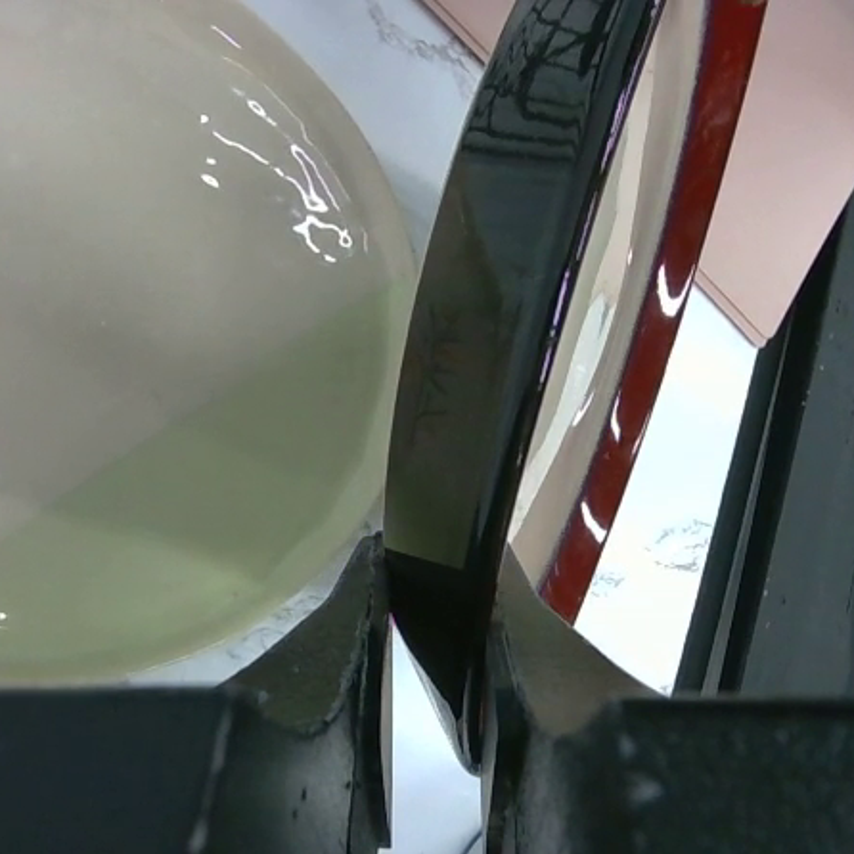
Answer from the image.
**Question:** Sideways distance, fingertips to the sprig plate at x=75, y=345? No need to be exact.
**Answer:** I'd say 4 in to the left.

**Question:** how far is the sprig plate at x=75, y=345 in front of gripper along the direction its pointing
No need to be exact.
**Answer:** 3 in ahead.

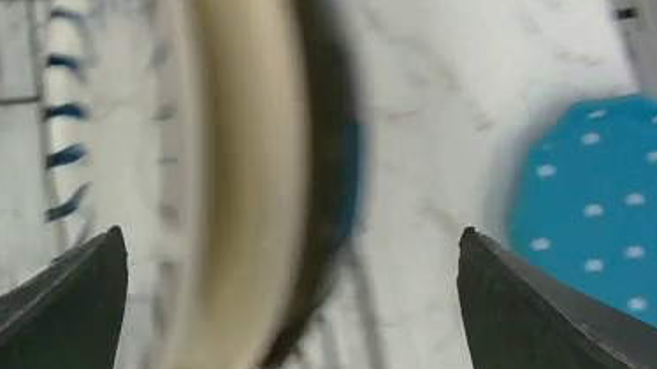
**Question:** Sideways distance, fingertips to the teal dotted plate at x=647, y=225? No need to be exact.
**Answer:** I'd say 9 in to the right.

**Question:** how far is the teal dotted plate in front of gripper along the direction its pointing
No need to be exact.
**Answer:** 7 in ahead.

